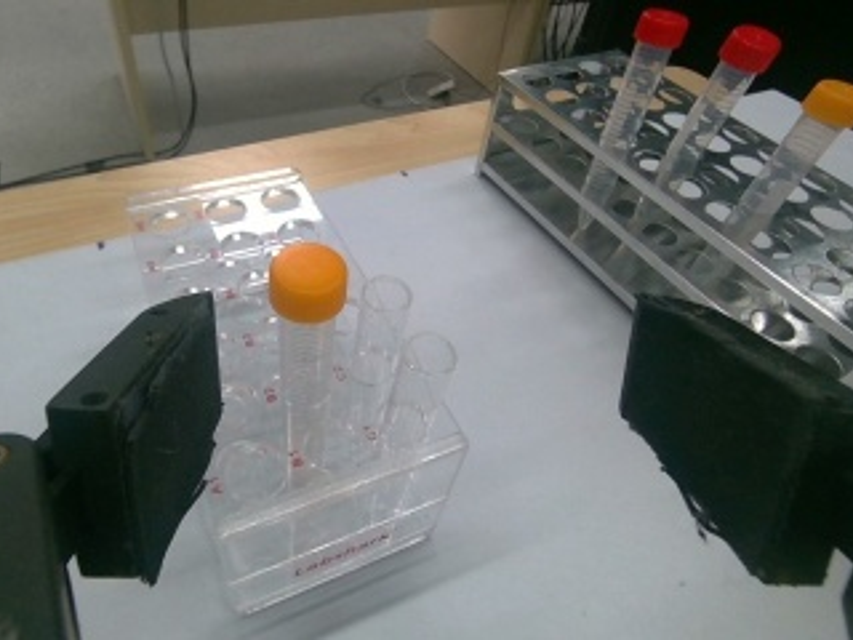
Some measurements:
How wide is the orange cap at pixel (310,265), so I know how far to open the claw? Approx. 1.9 cm
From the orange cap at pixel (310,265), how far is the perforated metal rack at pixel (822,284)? Approx. 22.4 cm
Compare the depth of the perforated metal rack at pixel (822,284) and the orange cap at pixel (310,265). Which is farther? The perforated metal rack
